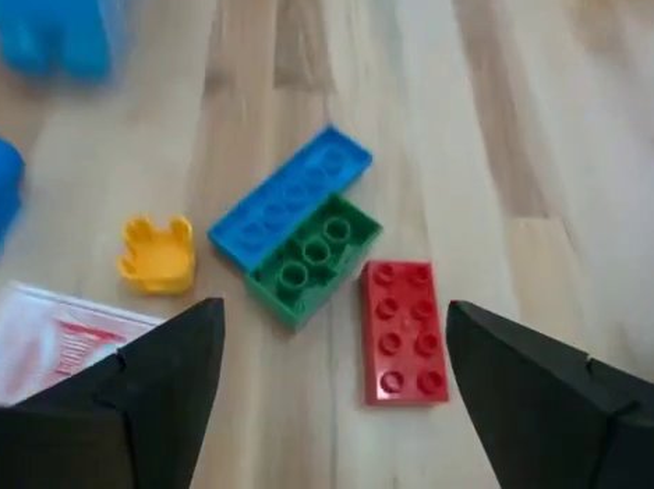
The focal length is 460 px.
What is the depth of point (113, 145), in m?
0.256
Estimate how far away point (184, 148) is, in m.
0.259
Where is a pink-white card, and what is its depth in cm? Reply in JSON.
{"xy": [43, 353], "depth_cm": 18.4}
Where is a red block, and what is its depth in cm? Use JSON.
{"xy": [405, 330], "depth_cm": 20.1}
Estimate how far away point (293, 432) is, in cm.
19.7
